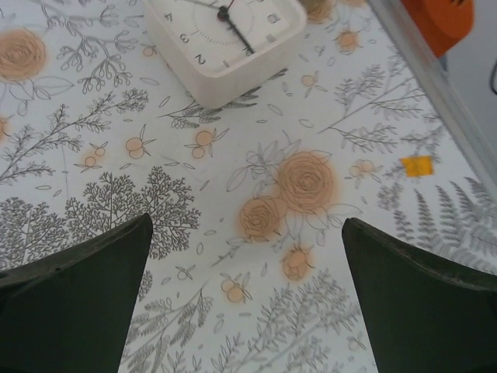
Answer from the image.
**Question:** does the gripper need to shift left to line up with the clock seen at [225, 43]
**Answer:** Yes.

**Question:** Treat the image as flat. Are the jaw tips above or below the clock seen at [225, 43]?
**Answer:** In the image, the jaw tips are below the clock seen at [225, 43].

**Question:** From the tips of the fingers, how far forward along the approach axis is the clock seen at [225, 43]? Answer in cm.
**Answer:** Around 11.3cm to go.

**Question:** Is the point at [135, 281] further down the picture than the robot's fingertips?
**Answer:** Yes.

